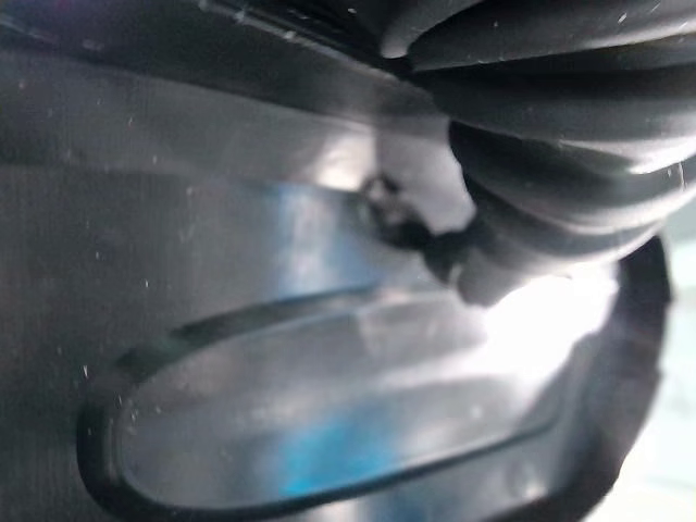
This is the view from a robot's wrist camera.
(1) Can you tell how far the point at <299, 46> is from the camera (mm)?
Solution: It's 71 mm away.
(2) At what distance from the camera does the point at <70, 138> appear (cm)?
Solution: The point at <70, 138> sits about 6.3 cm away.
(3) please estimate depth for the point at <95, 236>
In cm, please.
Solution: Around 6.9 cm.
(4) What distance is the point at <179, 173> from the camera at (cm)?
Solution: Somewhere near 7.8 cm.
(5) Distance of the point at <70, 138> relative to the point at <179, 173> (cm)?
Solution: It's about 2.0 cm.
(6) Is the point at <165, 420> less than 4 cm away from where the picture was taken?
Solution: No
